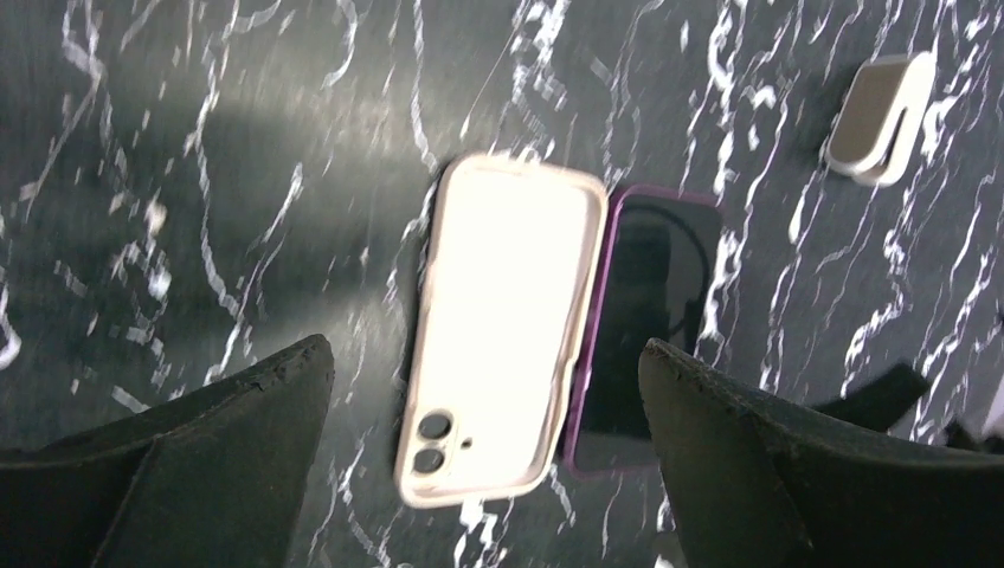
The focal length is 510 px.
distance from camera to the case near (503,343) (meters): 0.23
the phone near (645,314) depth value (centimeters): 26
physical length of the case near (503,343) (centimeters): 15
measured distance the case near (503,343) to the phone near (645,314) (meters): 0.08
